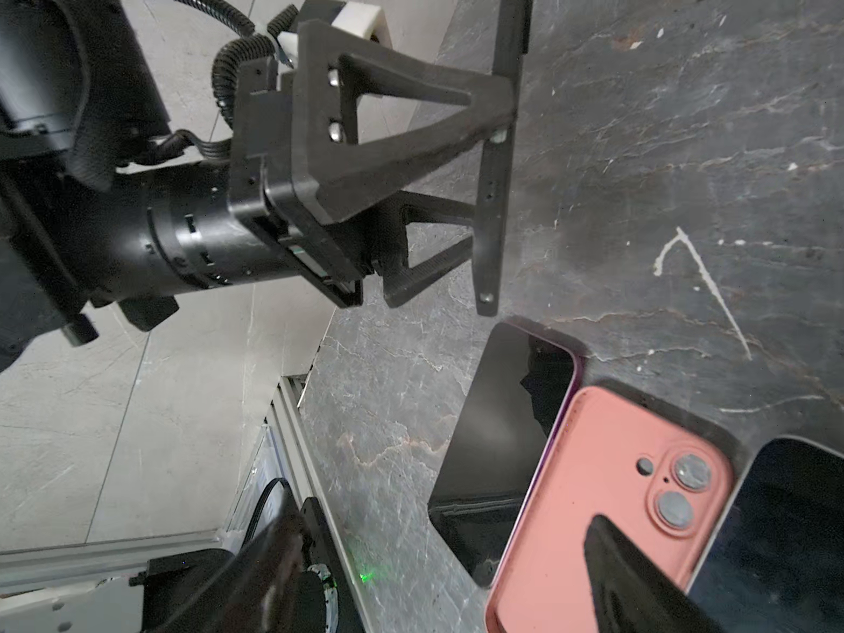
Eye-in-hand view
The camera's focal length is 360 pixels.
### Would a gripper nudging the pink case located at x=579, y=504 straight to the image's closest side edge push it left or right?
right

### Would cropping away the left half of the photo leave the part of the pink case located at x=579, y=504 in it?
yes

